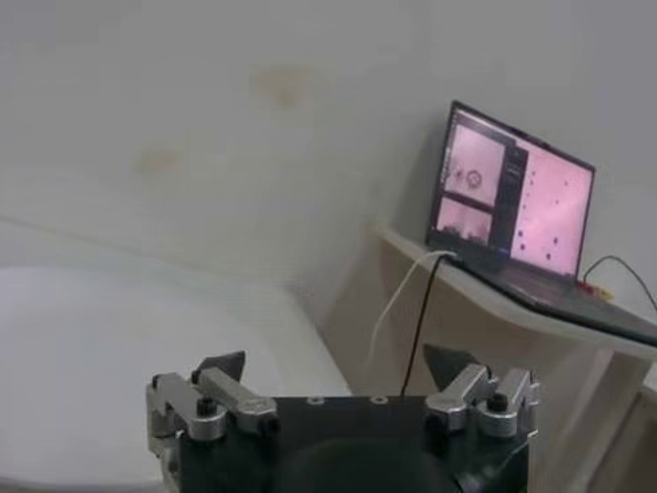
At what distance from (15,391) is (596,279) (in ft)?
3.570

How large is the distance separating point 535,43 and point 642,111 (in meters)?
0.317

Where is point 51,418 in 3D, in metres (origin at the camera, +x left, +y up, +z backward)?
(0.191, -0.118, -0.293)

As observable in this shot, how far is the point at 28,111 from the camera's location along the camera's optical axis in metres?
0.595

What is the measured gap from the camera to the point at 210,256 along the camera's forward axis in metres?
0.731

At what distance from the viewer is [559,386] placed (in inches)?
40.52

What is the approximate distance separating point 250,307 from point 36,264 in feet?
0.915

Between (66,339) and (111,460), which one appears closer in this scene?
(111,460)

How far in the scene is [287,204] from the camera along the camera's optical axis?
0.754m

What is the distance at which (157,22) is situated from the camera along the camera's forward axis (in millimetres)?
620

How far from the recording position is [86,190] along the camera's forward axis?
0.642 metres

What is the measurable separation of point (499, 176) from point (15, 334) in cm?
75.2

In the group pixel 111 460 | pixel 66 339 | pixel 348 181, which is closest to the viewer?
pixel 111 460

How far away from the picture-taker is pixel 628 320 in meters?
0.646

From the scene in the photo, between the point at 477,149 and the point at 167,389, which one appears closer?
the point at 167,389

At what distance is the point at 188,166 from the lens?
68.3 centimetres

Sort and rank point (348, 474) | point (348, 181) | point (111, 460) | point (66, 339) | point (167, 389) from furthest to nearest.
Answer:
1. point (348, 181)
2. point (66, 339)
3. point (111, 460)
4. point (167, 389)
5. point (348, 474)

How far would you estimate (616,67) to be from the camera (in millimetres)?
895

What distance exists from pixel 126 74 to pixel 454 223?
559 mm

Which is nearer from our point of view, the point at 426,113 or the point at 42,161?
the point at 42,161

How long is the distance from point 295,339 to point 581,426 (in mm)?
621

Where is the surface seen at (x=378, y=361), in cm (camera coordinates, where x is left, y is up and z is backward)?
(-10.0, -23.4, -90.0)

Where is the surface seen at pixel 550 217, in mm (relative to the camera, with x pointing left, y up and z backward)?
(-420, 54, -844)
